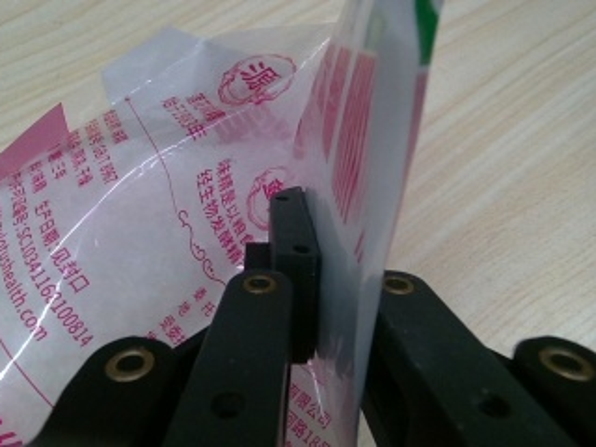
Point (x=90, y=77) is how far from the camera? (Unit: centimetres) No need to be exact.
15
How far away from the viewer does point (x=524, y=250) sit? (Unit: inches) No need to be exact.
5
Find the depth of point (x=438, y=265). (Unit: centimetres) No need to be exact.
13
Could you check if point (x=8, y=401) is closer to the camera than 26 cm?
Yes
